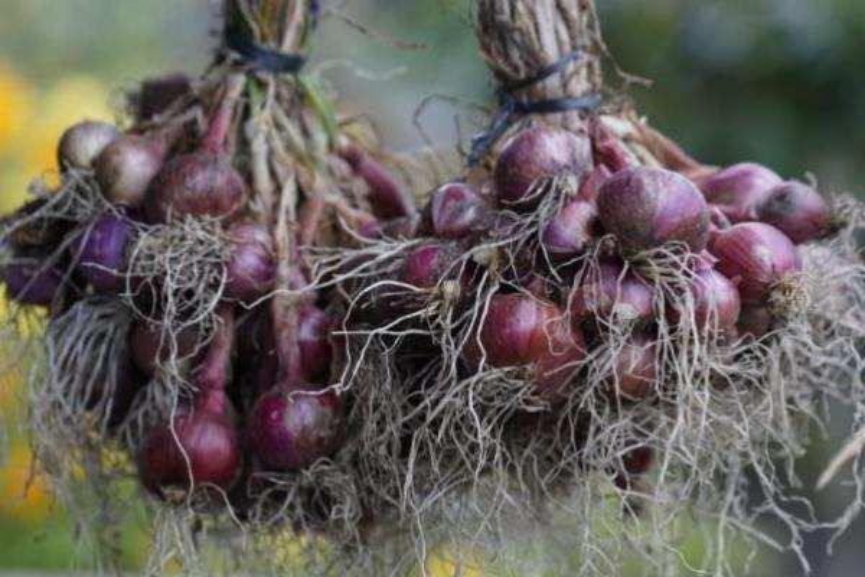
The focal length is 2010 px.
Prompt: what is distance of the red onion @ x=198, y=429 to the camera
Measure in centimetres. Roughly is fine. Return JSON.
Response: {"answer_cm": 89}

Prompt: For this image, determine the depth of the purple onion @ x=653, y=209. Measure in centimetres. Roughly is fine. Return JSON.
Response: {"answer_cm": 81}

Prompt: How far into the scene is the cluster of small onions @ x=611, y=290, counting from the camera in centimetres? Roughly is fine. Return JSON.
Response: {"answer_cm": 82}

Prompt: Checking: how far is point x=549, y=436 from my camera right now in centimetres? Roughly is fine. Return JSON.
Response: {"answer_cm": 88}

Prompt: How far do you reckon the cluster of small onions @ x=611, y=290 is from point x=549, y=436 in centimetres? Roughly is fine. Return JSON.
Response: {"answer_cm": 9}

Prompt: Guess how far point x=626, y=222 is from the lens. Measure in centimetres. Roughly is fine. Return JSON.
Response: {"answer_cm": 82}

Prompt: Find the distance between point x=179, y=413 and the camera. Measure in centimetres. Roughly is fine. Return JSON.
Response: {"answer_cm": 91}

